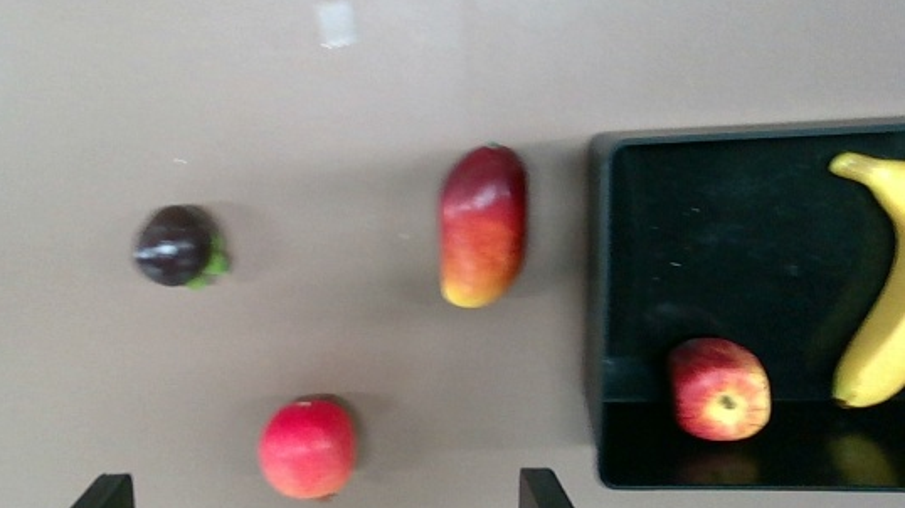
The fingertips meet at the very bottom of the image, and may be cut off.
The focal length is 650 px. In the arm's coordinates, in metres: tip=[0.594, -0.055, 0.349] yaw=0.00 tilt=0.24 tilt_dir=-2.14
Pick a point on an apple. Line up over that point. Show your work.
Apple: at (720, 382)
Going straight down, the gripper lands at: (417, 189)
Error right in the image: about 0.219 m
Error up in the image: about -0.126 m
Image right, in the arm's axes = (cos(yaw), sin(yaw)) = (cos(0.00), sin(0.00)) = (1.000, 0.000)
Image up, in the arm's axes = (-sin(yaw), cos(yaw)) = (0.000, 1.000)
Move = error right * image right + error up * image up = 0.219 * (1.000, 0.000) + (-0.126) * (0.000, 1.000) = (0.219, -0.126) m
New position = tip + move = (0.594, -0.055) + (0.219, -0.126) = (0.813, -0.181) m
Distance to move = sqrt(0.219^2 + (-0.126)^2) = 0.253 m
Lined up already (within 0.02 m)? 0.253 >= 0.02, so no
